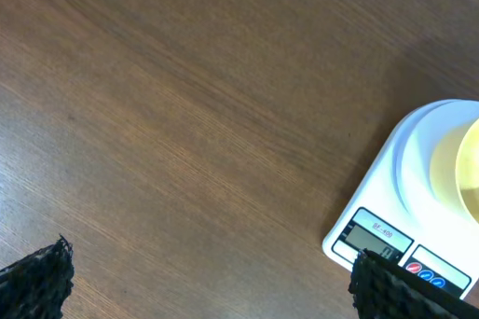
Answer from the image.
Would the gripper have to move left or right to meet the scale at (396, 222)? Tell me briefly. Should be right.
